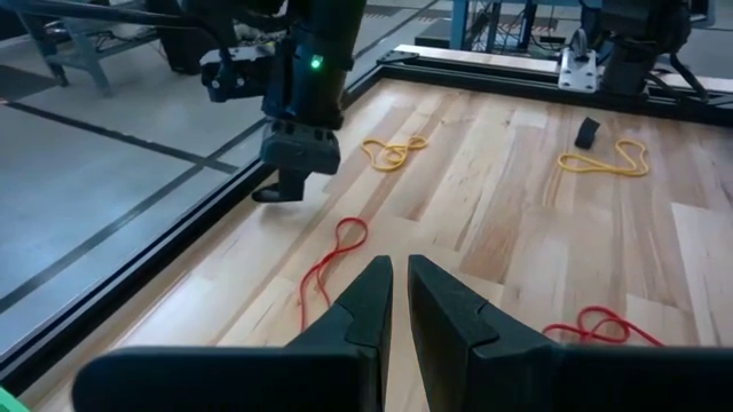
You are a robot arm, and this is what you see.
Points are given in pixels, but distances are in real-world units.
How far would I have to move to get from the spot at (343, 62) to the spot at (280, 70) in a straight line?
Just about 4.8 cm.

Compared with the spot at (622, 151), is the spot at (690, 203) closer to the camera? Yes or no?
Yes

What's the range from the camera to the spot at (184, 364)?
Looks like 3.5 cm.

From the camera, how far is the spot at (280, 70)?
Around 28.2 cm.

